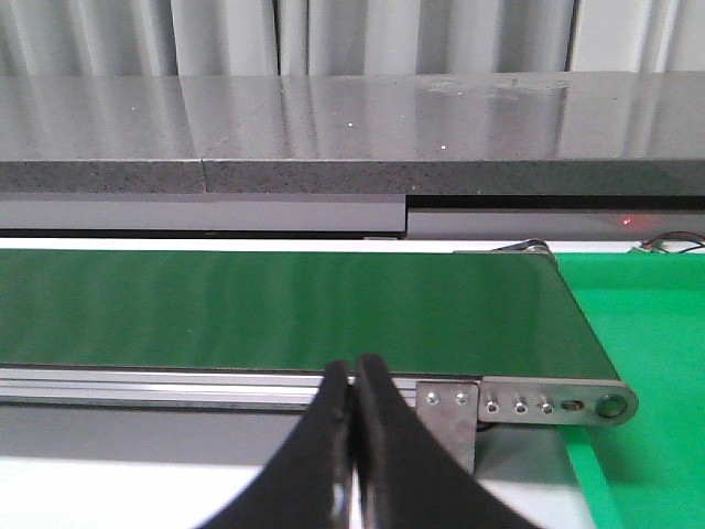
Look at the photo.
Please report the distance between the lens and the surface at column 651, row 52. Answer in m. 1.097 m
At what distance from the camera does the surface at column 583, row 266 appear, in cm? 49.4 cm
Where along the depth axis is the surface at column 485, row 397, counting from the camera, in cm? 29.1 cm
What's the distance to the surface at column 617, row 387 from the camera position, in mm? 283 mm
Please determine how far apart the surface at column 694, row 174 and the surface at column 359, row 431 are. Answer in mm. 584 mm
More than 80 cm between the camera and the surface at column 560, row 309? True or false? False
